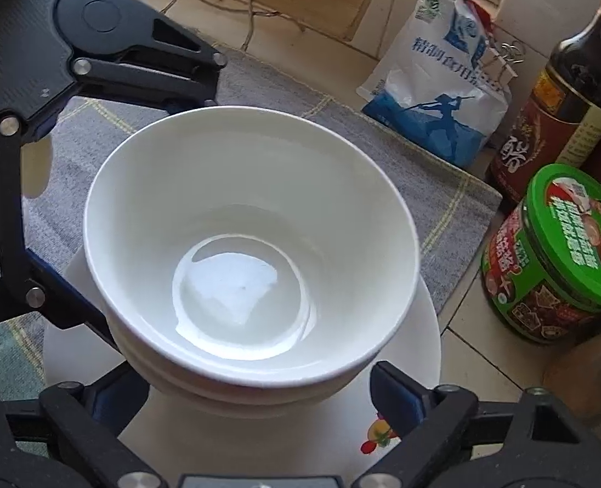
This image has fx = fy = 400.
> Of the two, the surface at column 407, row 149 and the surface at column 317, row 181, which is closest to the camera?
The surface at column 317, row 181
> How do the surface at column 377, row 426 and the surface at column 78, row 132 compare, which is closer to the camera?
The surface at column 377, row 426
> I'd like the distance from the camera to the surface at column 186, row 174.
Around 13.5 cm
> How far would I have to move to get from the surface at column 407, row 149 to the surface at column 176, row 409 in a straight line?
Around 26.8 cm
